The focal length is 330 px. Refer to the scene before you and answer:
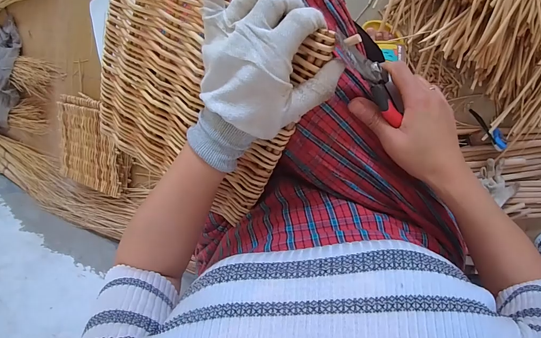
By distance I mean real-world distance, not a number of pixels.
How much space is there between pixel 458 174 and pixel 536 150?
591 millimetres

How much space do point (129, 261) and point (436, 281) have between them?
312 millimetres

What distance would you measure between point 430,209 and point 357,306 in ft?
0.658

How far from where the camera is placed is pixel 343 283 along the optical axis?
235 millimetres

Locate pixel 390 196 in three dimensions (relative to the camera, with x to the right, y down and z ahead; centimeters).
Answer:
(13.2, 3.3, 34.8)

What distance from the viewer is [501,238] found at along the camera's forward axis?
29.1cm

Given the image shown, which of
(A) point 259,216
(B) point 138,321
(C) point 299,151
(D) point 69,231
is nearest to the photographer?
(B) point 138,321

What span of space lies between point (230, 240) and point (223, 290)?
0.176m

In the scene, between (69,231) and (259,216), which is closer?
(259,216)

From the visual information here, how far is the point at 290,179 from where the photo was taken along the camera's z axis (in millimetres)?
404

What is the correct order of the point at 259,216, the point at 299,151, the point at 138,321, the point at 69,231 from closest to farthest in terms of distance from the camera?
the point at 138,321 < the point at 299,151 < the point at 259,216 < the point at 69,231

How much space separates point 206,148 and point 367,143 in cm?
16.6

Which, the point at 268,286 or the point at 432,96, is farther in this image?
the point at 432,96

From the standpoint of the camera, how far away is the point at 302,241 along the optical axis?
352 millimetres

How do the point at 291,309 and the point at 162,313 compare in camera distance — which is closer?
the point at 291,309

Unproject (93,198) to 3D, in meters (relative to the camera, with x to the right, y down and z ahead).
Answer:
(-0.670, 0.129, 1.120)

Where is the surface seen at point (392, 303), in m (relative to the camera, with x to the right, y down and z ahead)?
(0.085, 0.100, 0.212)

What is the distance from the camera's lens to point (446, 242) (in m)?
0.369

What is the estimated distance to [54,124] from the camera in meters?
1.094

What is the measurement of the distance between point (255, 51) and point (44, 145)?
4.303ft

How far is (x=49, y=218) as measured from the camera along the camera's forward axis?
3.812 ft

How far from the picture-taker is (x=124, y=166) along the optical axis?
39.24 inches

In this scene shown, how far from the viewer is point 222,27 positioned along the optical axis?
261 mm
